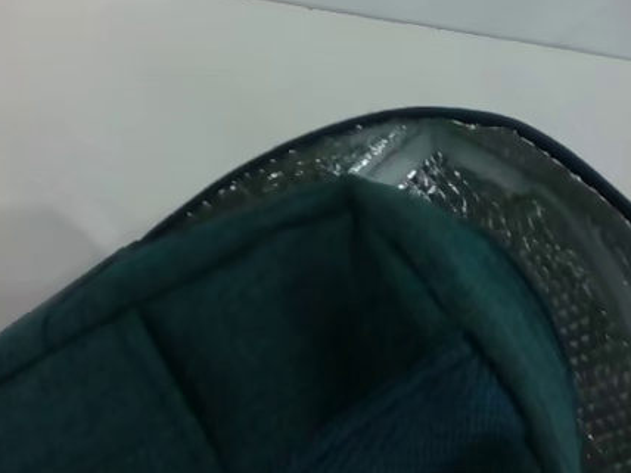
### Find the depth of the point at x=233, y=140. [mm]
467 millimetres

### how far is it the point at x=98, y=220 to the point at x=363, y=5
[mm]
280 millimetres

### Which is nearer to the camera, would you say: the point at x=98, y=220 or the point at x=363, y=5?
The point at x=98, y=220

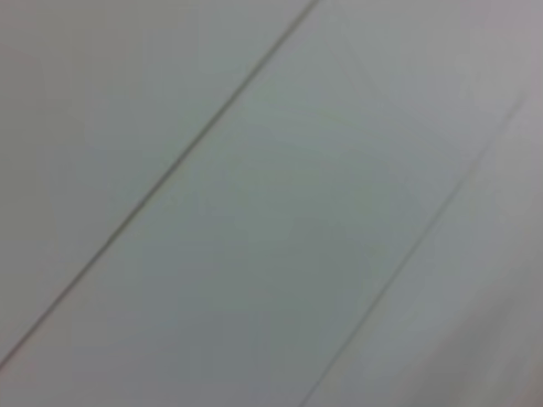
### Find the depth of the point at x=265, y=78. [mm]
516 millimetres

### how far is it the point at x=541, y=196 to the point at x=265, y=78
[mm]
620 millimetres

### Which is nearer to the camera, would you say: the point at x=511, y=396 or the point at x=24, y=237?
The point at x=24, y=237

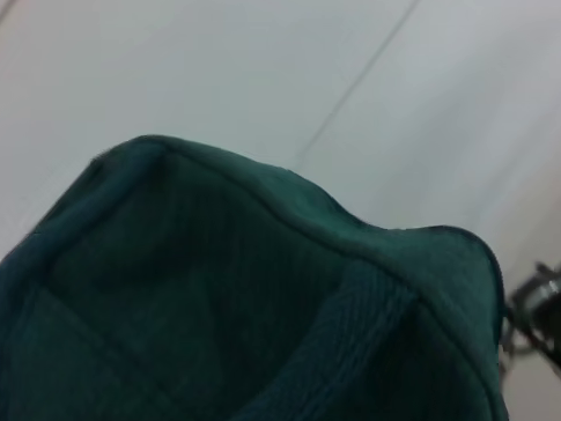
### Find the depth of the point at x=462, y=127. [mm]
972 millimetres

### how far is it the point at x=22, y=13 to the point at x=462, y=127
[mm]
686 millimetres

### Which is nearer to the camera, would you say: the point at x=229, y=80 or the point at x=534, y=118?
The point at x=229, y=80

